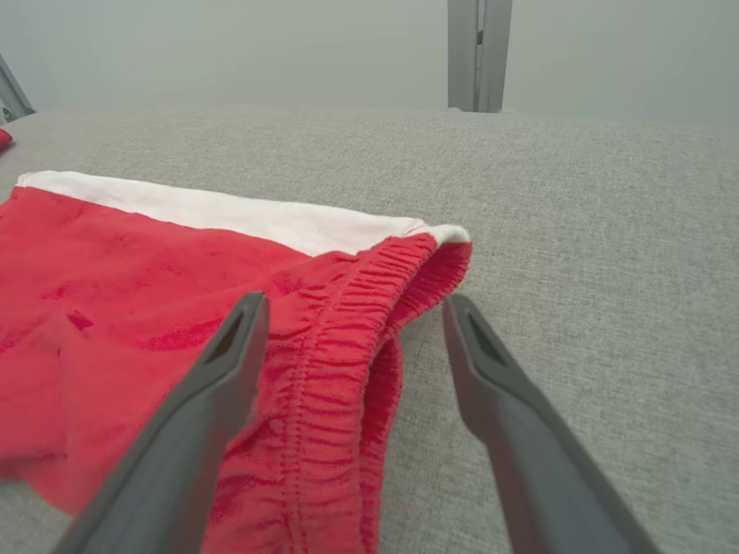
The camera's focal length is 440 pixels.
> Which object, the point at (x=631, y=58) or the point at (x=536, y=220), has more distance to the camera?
The point at (x=631, y=58)
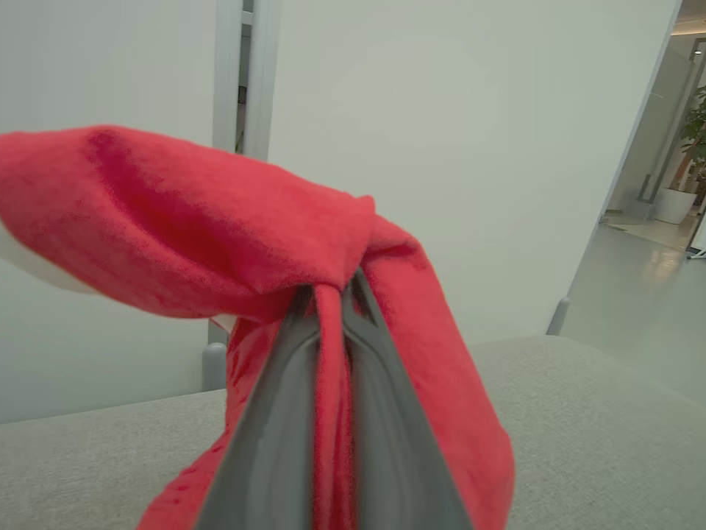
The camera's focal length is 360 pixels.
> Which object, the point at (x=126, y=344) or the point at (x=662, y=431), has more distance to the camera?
The point at (x=126, y=344)
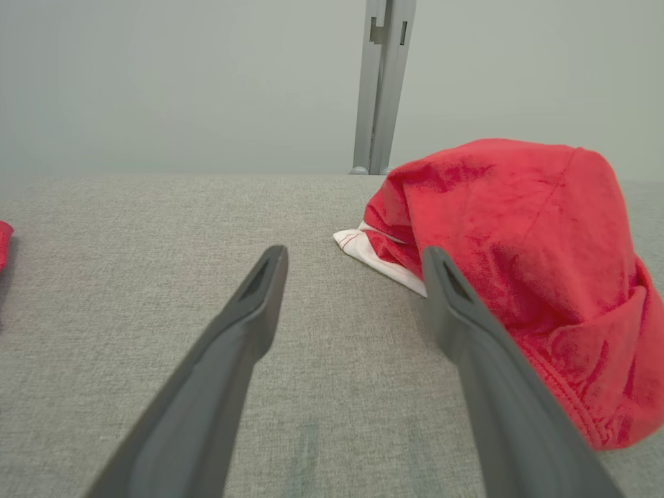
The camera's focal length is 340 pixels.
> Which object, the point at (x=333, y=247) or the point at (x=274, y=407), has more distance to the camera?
The point at (x=333, y=247)
